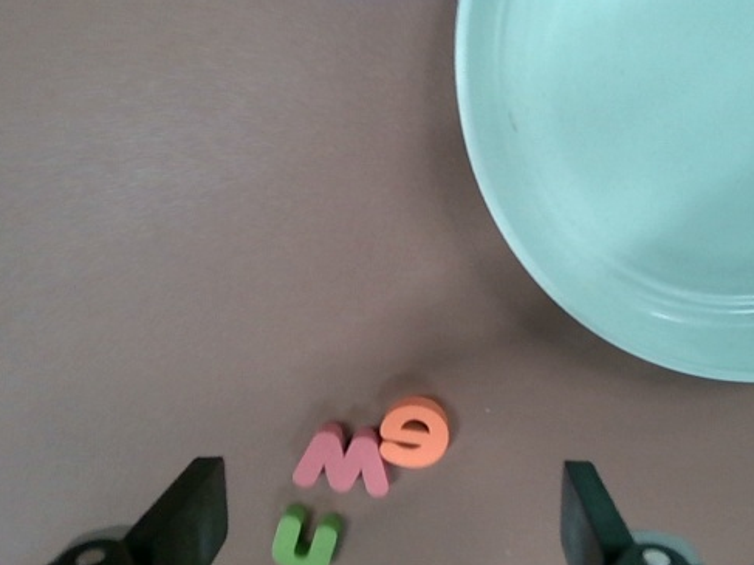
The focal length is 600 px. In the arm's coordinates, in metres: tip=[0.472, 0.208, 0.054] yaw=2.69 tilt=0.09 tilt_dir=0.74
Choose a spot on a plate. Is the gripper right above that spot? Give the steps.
Plate: at (694, 62)
Spot straight below the gripper: (413, 388)
Offset right in the image ≈ 0.093 m
Offset up in the image ≈ 0.114 m
Image right, in the arm's axes = (cos(yaw), sin(yaw)) = (cos(2.69), sin(2.69)) = (-0.900, 0.436)
Image up, in the arm's axes = (-sin(yaw), cos(yaw)) = (-0.436, -0.900)
Move = offset right × image right + offset up × image up = 0.093 × (-0.900, 0.436) + 0.114 × (-0.436, -0.900) = (-0.133, -0.062) m
Target = tip + move = (0.472, 0.208) + (-0.133, -0.062) = (0.339, 0.146) m
Distance to move = √((-0.133)² + (-0.062)²) = 0.147 m
Lined up (within 0.02 m)? 0.147 ≥ 0.02, so no
